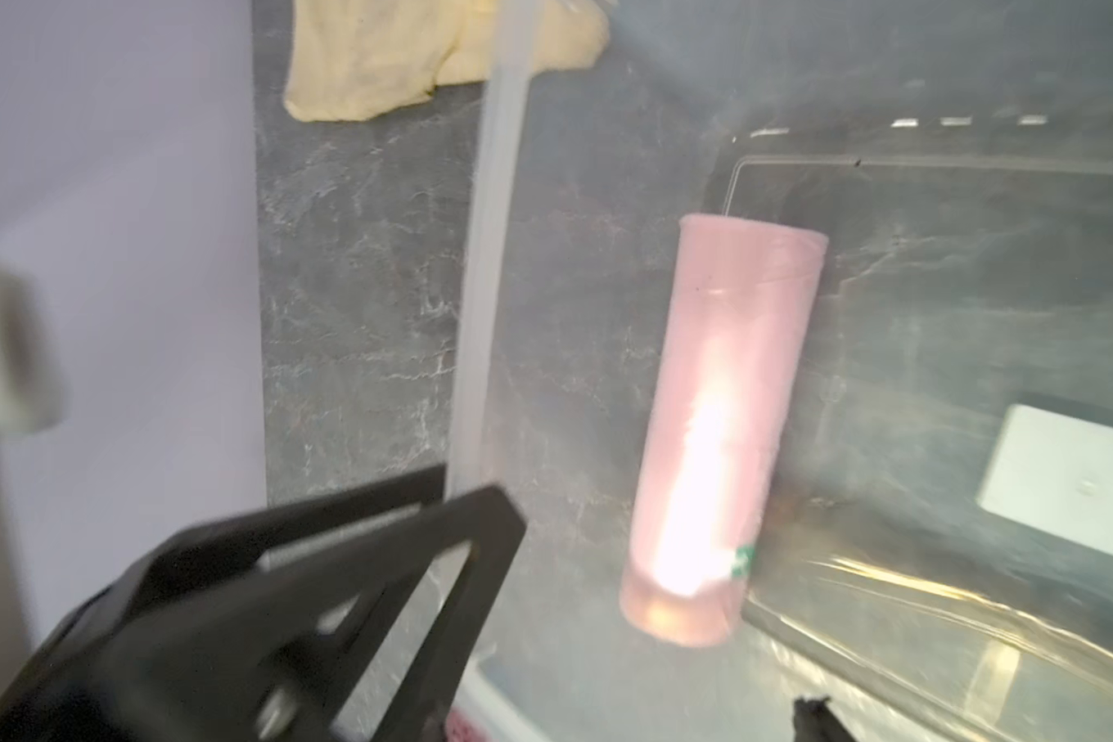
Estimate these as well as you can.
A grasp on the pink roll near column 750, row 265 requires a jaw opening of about 38 mm.
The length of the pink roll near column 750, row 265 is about 118 mm.
